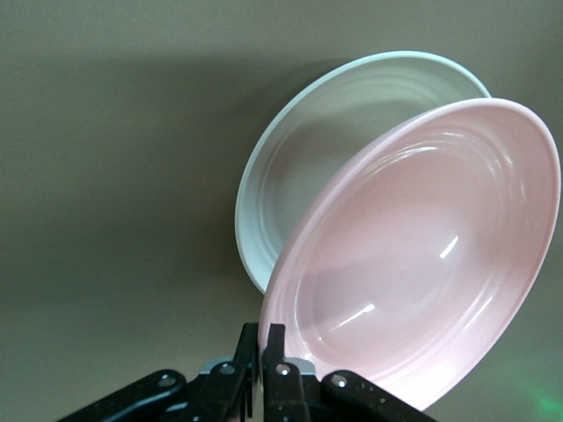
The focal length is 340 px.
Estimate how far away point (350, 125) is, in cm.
22.7
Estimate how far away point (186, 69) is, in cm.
18.6
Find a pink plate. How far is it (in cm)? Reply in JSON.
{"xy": [422, 265], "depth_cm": 19.1}
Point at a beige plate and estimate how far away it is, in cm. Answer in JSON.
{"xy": [299, 185], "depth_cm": 23.3}
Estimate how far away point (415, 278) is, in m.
0.193
